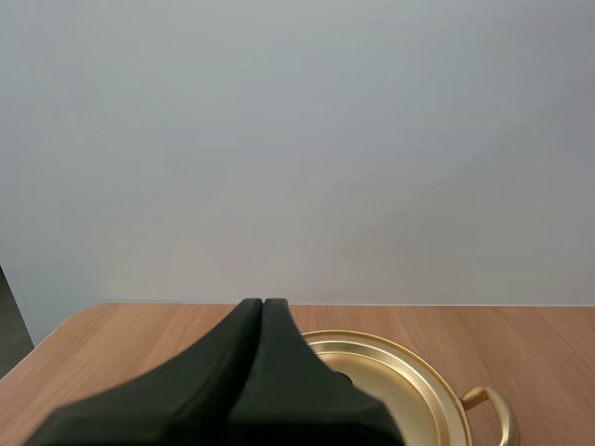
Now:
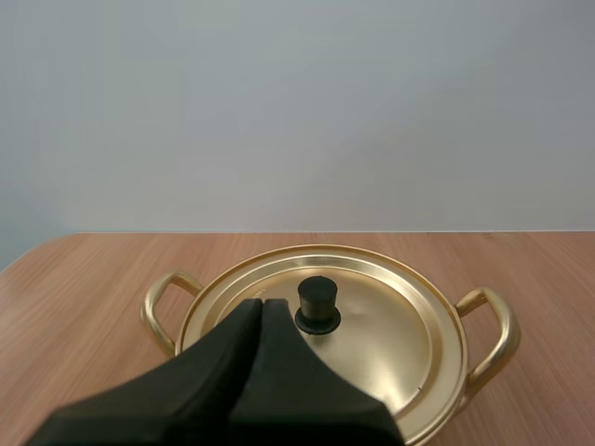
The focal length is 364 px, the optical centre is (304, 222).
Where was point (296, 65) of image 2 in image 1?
[313, 160]
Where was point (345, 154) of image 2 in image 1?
[358, 235]
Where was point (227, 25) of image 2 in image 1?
[254, 128]
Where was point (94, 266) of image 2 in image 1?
[125, 337]
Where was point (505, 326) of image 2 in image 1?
[505, 428]
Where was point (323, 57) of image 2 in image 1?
[338, 153]
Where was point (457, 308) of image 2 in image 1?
[463, 401]
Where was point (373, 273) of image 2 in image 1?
[385, 361]
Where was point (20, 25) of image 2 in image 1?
[81, 130]
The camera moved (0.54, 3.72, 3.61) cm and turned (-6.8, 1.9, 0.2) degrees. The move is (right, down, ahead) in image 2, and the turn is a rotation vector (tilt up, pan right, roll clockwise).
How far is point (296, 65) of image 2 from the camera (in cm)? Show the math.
In image 1: (313, 160)
Lens distortion: small
With the camera's turn undone = (313, 160) rotated by (6.8, -1.9, -0.2) degrees = (301, 114)
Parallax in y = 114 - 65 = 49 px
Pixels from centre = 114 - 222 = -108 px
Depth = (focal length * move down - pixels from centre * move ahead) / parallax = (364 * 3.72 - (-108) * 3.61) / 49 = (1354.08 - (-389.88)) / 49 = 1743.96 / 49 = 35.6 cm
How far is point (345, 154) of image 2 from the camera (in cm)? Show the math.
In image 1: (358, 235)
Lens distortion: small
With the camera's turn undone = (358, 235) rotated by (6.8, -1.9, -0.2) degrees = (346, 192)
Parallax in y = 192 - 154 = 38 px
Pixels from centre = 192 - 222 = -30 px
Depth = (focal length * move down - pixels from centre * move ahead) / parallax = (364 * 3.72 - (-30) * 3.61) / 38 = (1354.08 - (-108.3)) / 38 = 1462.38 / 38 = 38.5 cm
